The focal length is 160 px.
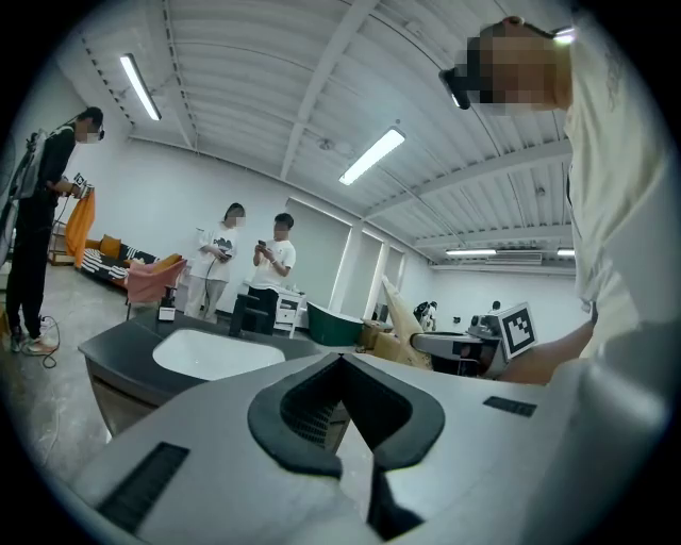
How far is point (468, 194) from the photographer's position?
1931 millimetres

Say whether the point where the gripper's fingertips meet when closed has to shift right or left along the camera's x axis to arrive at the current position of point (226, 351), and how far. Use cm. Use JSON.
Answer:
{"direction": "left", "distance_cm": 44.9}

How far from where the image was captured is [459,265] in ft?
13.028

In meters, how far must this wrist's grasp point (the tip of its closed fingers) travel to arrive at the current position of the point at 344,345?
3.260

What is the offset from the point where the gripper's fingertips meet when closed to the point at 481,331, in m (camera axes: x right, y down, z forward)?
(0.209, 0.038, 0.085)

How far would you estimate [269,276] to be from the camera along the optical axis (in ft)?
5.376

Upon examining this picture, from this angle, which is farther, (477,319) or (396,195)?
(396,195)

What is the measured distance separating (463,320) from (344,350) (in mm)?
3512

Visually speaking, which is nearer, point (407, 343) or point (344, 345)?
point (407, 343)

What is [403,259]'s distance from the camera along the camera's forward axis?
178.20 inches

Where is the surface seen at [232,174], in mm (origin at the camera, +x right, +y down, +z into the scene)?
(-2112, -1912, 2443)

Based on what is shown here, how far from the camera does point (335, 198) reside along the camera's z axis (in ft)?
10.350

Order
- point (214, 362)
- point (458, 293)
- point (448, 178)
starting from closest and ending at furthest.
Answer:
point (214, 362), point (448, 178), point (458, 293)

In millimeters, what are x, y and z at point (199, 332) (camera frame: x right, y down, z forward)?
(-592, 249, 513)

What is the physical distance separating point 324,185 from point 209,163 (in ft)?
7.746

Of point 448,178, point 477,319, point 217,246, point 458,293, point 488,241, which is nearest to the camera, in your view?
point 477,319

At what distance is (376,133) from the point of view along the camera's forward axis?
153.9cm

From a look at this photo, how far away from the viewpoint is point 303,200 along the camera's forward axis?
3.183 m

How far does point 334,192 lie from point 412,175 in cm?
162.9

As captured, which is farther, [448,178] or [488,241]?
[488,241]

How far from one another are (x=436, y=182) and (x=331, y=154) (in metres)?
1.607

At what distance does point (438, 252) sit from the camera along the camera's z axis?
14.051 feet

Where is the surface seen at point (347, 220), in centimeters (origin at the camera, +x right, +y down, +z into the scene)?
(12.4, -122.1, 363.5)

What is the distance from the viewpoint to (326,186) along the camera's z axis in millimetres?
3016

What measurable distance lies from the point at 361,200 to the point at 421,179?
1388 mm

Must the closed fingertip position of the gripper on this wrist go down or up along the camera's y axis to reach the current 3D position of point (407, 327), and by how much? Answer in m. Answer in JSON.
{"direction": "down", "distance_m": 0.036}

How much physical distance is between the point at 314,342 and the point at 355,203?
2.993m
